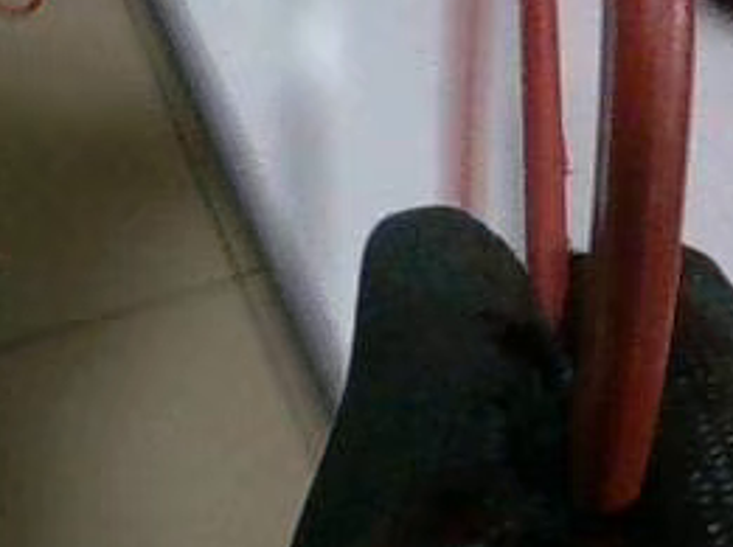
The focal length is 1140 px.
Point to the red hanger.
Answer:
(608, 49)

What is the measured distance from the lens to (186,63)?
21.0 centimetres

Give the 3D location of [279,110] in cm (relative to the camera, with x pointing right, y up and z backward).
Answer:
(-1.6, 3.0, -20.7)

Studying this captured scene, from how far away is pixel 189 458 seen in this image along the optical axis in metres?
0.895

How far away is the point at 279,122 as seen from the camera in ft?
0.678

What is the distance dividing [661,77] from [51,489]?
870mm

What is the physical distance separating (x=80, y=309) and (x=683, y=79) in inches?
35.08

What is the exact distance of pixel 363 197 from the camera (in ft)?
0.667

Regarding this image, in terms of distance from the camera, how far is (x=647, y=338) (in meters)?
0.060

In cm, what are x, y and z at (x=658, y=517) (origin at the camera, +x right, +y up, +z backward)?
(1.6, -1.3, -6.2)

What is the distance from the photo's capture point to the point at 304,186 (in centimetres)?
20.2

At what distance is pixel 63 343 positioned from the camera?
90.2 cm

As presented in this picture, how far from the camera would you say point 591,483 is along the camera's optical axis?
0.210 ft

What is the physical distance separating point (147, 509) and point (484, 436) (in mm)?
850
